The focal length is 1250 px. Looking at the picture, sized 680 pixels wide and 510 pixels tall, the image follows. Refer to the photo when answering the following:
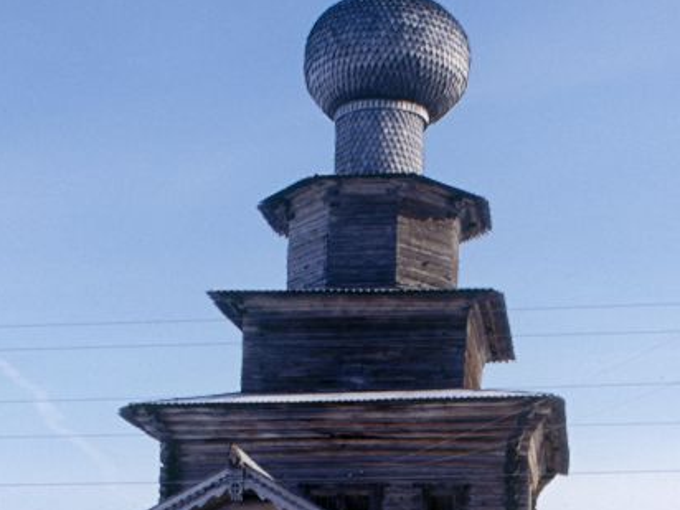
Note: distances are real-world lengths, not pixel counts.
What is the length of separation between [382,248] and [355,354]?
2.35 meters

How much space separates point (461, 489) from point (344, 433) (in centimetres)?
241

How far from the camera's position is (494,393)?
73.2 feet

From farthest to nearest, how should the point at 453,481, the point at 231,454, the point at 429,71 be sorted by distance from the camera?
the point at 429,71, the point at 453,481, the point at 231,454

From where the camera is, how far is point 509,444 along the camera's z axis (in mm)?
22305

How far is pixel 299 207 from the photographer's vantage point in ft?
87.8

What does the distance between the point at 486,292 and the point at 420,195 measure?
2875 millimetres

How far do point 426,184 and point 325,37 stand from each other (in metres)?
4.57

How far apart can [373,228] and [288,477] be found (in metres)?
5.49

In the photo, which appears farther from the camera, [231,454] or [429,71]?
[429,71]

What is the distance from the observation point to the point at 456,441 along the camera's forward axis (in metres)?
22.6

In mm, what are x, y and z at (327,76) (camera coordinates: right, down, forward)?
(-262, -3948, 27888)

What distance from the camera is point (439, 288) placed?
2550 cm

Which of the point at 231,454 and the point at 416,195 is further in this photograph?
the point at 416,195

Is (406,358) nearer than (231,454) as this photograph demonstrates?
No

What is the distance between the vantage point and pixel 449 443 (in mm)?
22642

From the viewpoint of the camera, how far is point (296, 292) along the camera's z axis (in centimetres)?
2473

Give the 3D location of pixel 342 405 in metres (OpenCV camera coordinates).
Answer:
(0.05, 2.76, 22.99)

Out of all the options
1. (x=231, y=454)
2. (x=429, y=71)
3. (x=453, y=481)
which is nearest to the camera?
(x=231, y=454)

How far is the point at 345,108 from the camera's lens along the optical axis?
2791cm

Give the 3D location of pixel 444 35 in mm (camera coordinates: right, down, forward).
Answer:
(2347, -4888, 27942)

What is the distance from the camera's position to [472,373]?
25848 mm

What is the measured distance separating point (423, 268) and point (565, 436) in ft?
16.1
